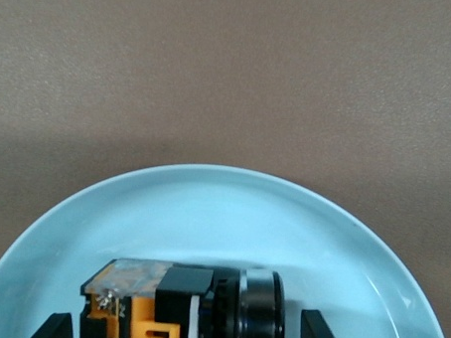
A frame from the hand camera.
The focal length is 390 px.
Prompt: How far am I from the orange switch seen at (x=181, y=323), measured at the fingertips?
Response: ~5 cm

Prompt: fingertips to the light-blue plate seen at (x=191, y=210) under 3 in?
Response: Yes

